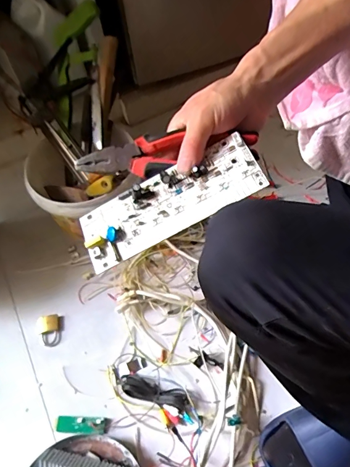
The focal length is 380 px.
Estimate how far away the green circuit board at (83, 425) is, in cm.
62.3
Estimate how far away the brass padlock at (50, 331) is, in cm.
72.0
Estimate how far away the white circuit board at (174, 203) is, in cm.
37.7
